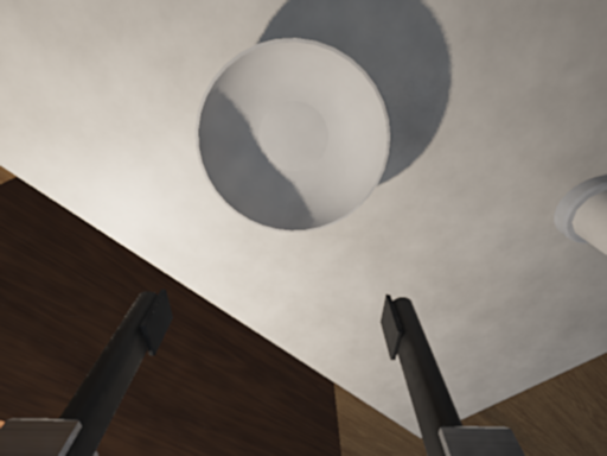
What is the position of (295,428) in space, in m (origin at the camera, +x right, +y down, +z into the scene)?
(-0.019, 0.487, 0.783)

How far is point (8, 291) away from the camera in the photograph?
52.1 cm

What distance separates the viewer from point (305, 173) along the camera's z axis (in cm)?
39.3

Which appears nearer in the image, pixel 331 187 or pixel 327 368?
pixel 331 187

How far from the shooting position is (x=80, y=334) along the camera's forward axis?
55.9 centimetres

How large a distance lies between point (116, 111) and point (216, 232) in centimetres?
18.1

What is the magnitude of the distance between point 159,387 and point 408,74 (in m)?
0.653

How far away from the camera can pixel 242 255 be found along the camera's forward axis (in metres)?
0.458

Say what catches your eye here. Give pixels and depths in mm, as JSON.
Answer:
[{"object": "bowl", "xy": [292, 135], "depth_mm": 370}]

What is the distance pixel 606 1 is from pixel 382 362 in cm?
55.6

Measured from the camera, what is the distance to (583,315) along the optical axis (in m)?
0.527

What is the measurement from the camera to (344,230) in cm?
44.0

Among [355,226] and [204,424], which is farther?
[204,424]

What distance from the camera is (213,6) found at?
0.311m

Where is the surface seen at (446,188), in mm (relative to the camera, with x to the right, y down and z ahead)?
(182, -51, 410)

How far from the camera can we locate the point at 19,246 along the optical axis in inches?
22.74

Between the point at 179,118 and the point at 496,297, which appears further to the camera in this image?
the point at 496,297

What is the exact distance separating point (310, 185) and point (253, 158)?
76 millimetres
